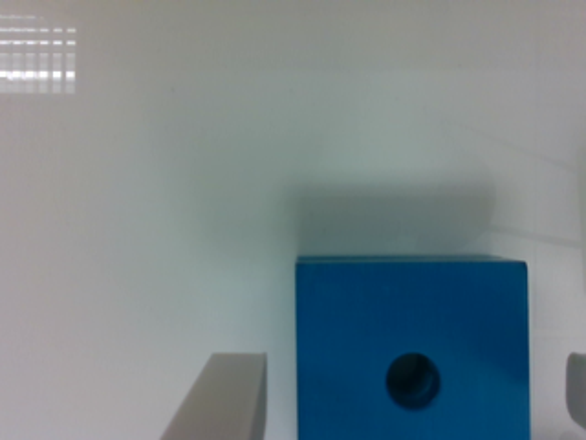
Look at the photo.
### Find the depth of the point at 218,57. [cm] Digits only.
19.5

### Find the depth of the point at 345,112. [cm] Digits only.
19.5

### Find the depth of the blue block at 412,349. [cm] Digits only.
16.9

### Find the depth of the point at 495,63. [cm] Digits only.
19.5

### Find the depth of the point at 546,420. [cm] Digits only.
19.5

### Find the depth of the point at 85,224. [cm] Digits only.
19.5

